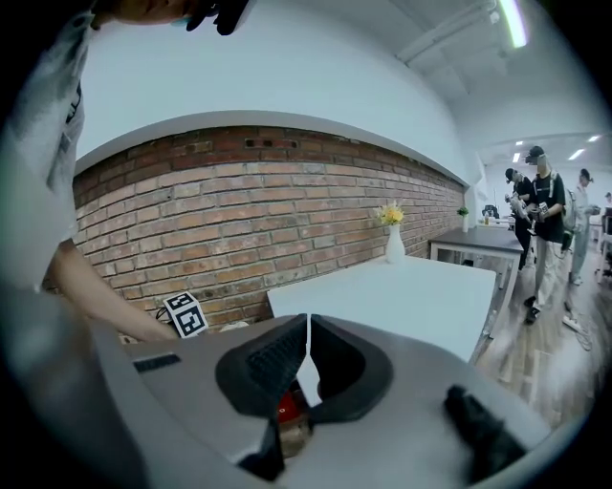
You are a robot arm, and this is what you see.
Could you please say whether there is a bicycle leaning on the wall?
No, there is no bicycle leaning on the wall.
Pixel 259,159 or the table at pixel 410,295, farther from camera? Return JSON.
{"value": "pixel 259,159"}
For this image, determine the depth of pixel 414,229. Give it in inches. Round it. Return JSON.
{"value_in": 40}
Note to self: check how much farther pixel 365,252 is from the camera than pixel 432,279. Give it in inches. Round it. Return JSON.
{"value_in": 14}
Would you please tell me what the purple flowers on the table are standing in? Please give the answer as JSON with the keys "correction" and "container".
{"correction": "The flowers are yellow, not purple.", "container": "white vase"}
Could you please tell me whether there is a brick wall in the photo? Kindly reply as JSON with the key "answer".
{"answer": "yes"}
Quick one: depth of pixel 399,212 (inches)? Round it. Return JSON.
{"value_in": 24}
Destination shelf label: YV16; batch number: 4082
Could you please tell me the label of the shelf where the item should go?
The item should go to the shelf labelled YV16.
